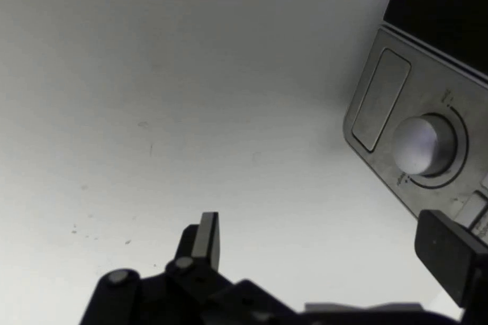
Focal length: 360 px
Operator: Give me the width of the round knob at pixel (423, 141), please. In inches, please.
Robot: 1.2 inches
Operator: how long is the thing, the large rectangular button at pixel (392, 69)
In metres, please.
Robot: 0.058 metres
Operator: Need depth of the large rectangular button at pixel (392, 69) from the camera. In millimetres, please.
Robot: 211 millimetres
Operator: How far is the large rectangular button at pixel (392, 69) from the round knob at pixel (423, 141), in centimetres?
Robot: 5.5 centimetres
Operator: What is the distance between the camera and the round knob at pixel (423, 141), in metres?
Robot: 0.179 metres
